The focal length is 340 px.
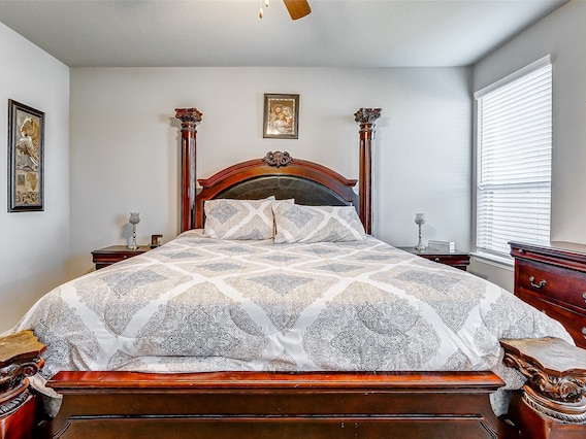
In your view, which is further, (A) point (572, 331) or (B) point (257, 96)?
(B) point (257, 96)

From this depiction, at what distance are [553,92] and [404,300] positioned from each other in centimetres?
239

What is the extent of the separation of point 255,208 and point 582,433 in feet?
8.02

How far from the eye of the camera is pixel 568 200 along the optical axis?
8.28 feet

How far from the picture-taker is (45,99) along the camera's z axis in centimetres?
315

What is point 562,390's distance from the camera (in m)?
1.09

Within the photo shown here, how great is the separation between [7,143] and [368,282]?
306cm

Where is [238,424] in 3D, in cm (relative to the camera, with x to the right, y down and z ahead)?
(-20, 73, 121)

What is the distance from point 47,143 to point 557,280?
14.1 ft

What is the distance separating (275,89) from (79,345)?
9.99ft

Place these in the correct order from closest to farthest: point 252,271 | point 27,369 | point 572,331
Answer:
point 27,369 → point 252,271 → point 572,331

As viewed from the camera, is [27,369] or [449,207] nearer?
[27,369]

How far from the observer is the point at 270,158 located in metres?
3.45

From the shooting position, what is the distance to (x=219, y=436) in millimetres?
1202

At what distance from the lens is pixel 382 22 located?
2.68 metres

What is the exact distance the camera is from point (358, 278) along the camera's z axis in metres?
1.50

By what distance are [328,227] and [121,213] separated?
87.8 inches

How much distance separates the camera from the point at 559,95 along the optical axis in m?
2.59

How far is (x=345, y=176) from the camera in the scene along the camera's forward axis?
3.66 metres

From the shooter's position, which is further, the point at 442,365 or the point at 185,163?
the point at 185,163

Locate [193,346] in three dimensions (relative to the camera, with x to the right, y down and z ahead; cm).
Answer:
(-37, 48, 125)

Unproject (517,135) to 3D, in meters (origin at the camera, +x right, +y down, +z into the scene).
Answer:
(1.96, -0.74, 3.04)

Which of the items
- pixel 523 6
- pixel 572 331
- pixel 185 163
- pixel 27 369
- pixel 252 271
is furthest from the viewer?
pixel 185 163
